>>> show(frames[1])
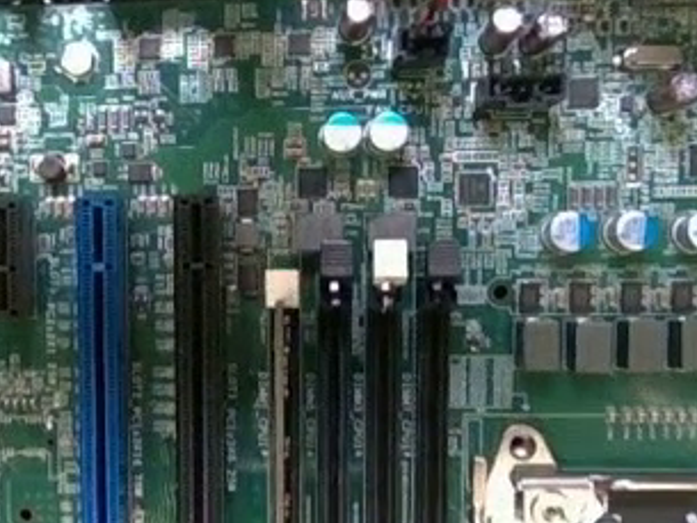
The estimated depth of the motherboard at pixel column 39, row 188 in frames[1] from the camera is 7.4 in.
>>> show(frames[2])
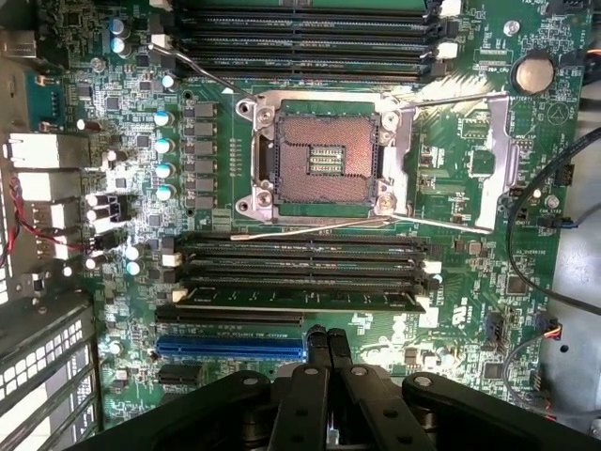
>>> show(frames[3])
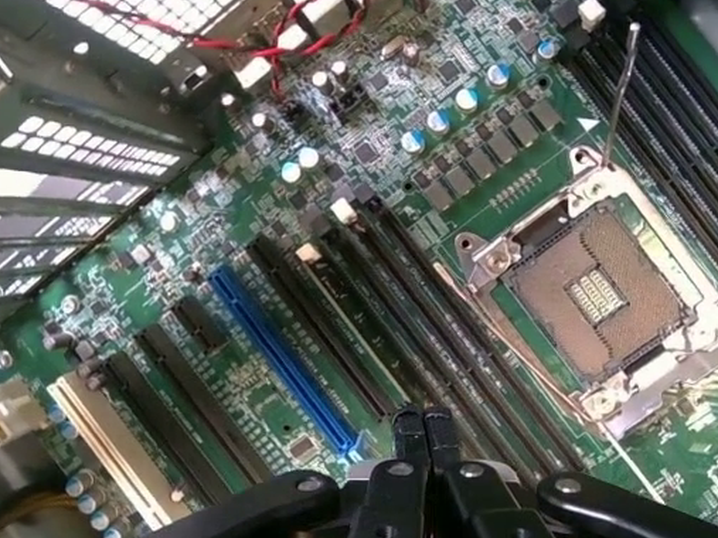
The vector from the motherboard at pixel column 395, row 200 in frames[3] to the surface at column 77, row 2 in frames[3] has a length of 4.9 in.
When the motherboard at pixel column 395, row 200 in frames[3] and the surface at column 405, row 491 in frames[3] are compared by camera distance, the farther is the motherboard at pixel column 395, row 200 in frames[3].
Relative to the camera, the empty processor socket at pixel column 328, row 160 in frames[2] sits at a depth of 8.3 in.
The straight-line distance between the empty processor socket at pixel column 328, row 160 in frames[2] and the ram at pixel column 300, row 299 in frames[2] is 3.2 in.
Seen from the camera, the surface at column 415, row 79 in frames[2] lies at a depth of 7.9 in.
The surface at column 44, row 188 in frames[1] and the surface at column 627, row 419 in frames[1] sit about 5.2 in from each other.
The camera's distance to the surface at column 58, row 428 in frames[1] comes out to 7.4 in.
